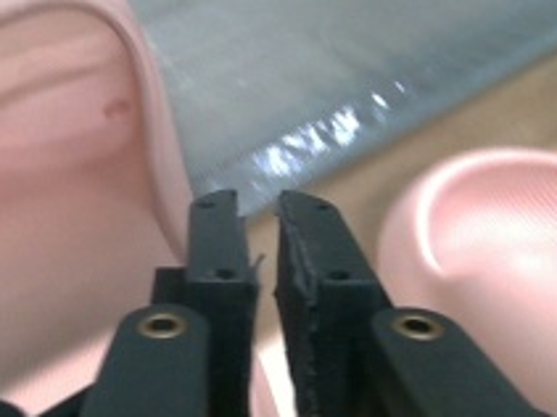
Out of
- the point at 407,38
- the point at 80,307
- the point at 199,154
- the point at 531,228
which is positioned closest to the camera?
the point at 80,307

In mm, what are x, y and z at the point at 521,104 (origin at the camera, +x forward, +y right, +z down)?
(284, 112, -48)

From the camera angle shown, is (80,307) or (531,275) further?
(80,307)

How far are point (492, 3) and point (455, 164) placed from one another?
169mm

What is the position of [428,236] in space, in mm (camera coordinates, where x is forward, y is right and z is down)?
(185, 47, 9)

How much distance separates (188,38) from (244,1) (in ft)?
0.14

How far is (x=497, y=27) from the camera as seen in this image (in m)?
0.31

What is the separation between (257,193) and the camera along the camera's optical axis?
0.757 feet

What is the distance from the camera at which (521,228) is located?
0.673 feet

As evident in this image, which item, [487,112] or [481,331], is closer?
[481,331]

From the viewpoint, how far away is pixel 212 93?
26.5 centimetres

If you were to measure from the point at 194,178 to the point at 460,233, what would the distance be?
0.341 ft

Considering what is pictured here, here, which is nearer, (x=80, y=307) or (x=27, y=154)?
(x=80, y=307)

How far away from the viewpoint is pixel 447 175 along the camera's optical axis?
0.20 metres

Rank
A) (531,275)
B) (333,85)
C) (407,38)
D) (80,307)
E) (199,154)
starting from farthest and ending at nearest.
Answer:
(407,38), (333,85), (199,154), (80,307), (531,275)

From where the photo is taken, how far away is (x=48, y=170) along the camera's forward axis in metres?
0.21

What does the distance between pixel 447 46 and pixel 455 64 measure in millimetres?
15

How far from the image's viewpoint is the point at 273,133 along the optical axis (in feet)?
0.83

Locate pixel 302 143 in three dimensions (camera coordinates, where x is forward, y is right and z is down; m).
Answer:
(0.251, 0.009, -0.027)

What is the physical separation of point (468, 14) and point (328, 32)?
3.07 inches

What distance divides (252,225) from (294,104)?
0.230 ft

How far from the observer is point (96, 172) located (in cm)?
21.3

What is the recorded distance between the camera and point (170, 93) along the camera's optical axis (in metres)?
0.26
